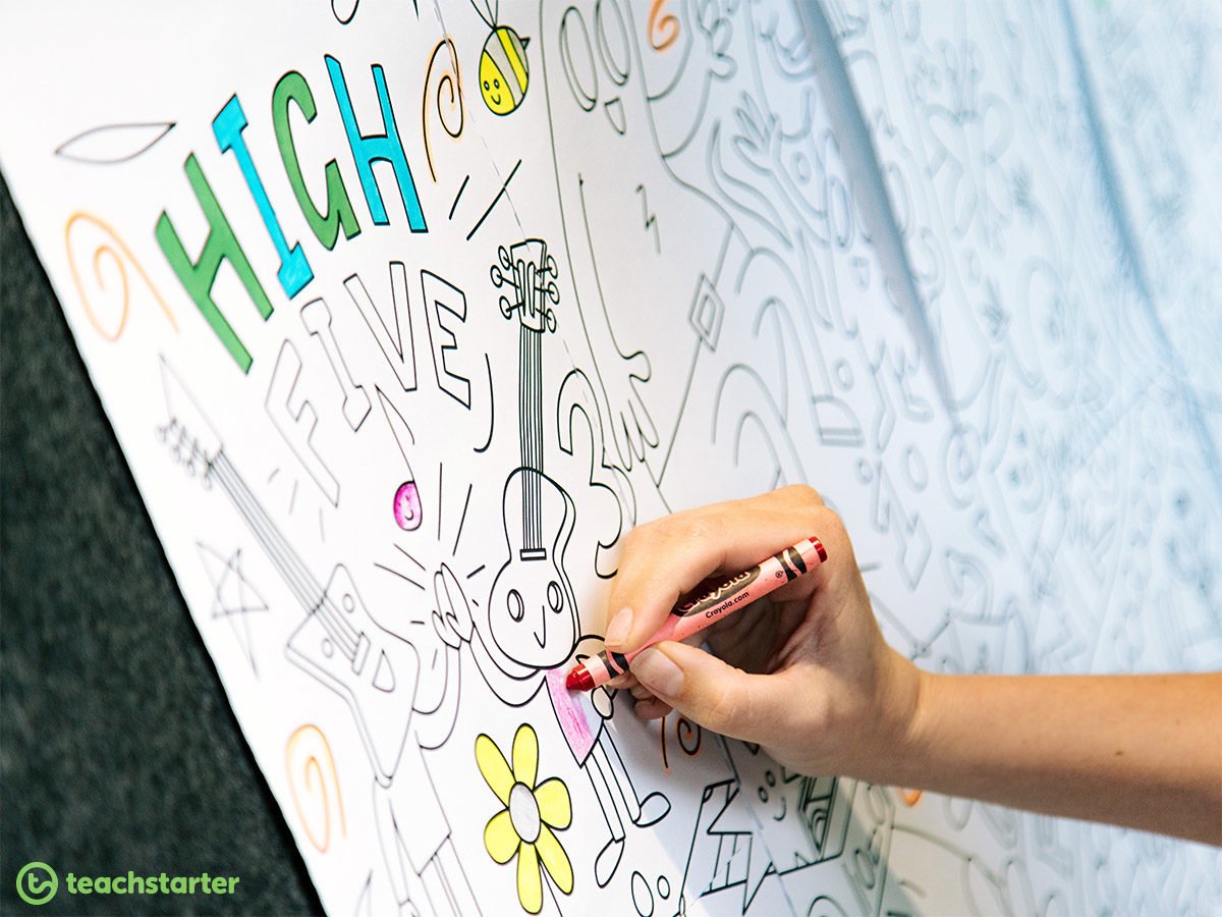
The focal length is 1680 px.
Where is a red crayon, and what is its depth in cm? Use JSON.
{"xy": [707, 609], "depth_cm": 48.3}
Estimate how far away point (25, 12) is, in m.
0.373
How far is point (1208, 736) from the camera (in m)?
0.590
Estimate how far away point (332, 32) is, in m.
0.430
